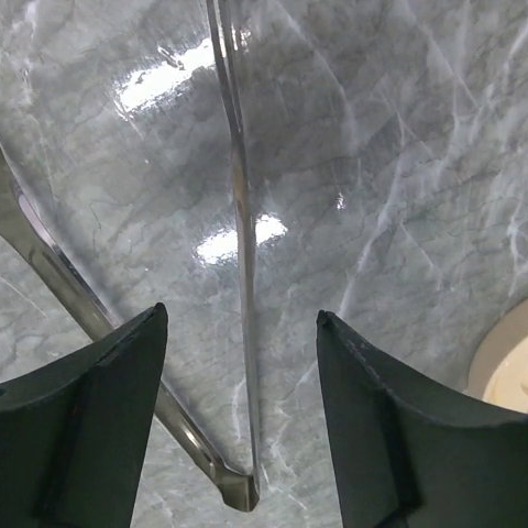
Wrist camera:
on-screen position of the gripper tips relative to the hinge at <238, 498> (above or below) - above
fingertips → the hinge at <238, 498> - 0.16 meters
